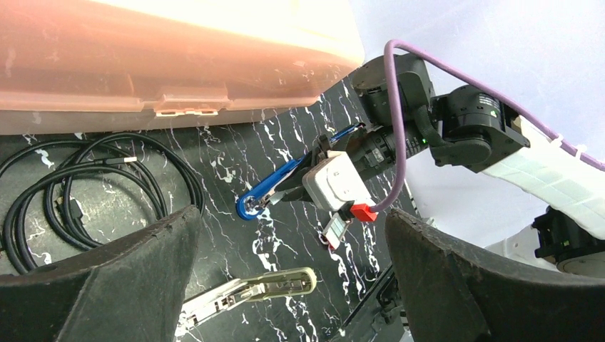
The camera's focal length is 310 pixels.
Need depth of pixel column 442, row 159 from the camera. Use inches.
12.9 inches

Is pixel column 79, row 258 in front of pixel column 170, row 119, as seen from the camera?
Yes

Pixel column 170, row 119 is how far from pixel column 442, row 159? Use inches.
11.8 inches

